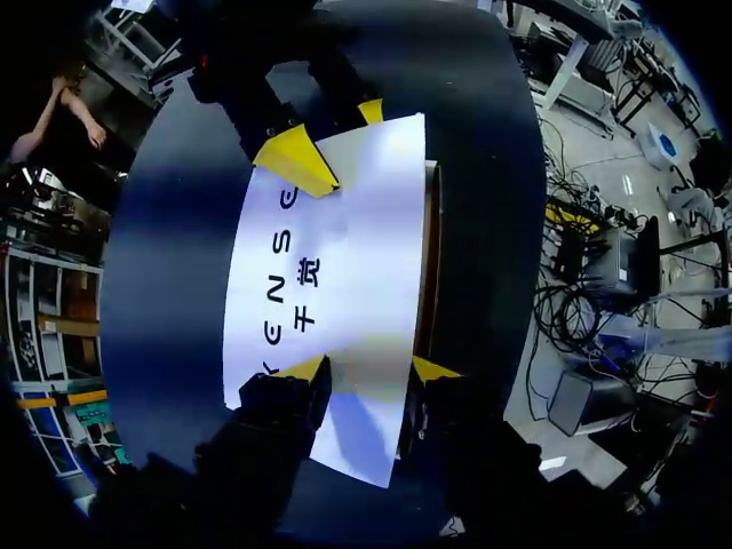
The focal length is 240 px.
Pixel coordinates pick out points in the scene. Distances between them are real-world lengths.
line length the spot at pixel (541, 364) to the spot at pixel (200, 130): 116.2 centimetres.
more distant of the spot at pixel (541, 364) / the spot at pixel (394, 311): The spot at pixel (541, 364).
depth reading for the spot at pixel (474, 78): 18.9 centimetres.
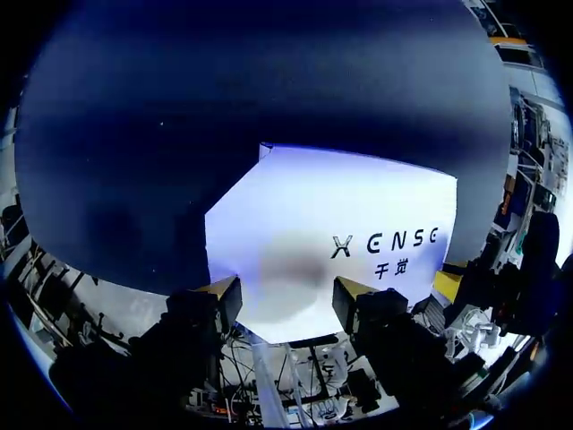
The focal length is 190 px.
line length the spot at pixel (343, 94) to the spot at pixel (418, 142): 10.3 centimetres.
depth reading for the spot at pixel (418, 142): 16.0 centimetres.
